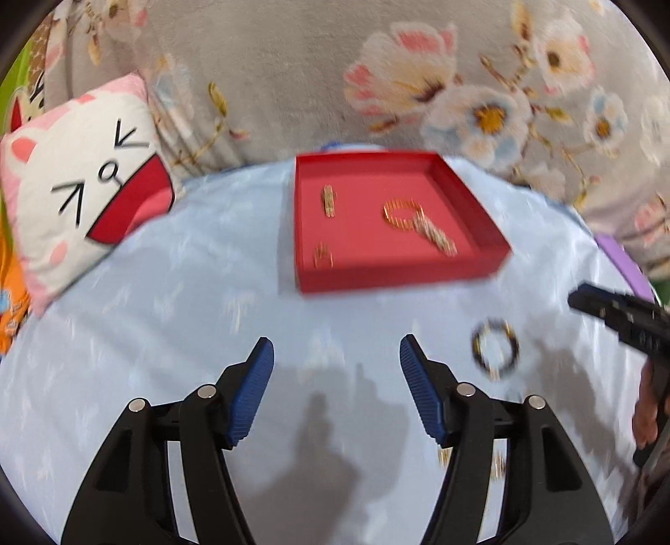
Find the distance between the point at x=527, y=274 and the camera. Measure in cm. ~29.0 cm.
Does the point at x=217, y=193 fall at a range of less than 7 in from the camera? No.
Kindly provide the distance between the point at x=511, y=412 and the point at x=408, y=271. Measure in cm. ~19.2 cm.
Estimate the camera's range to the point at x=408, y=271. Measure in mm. ~248 mm.
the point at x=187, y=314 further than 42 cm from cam No.
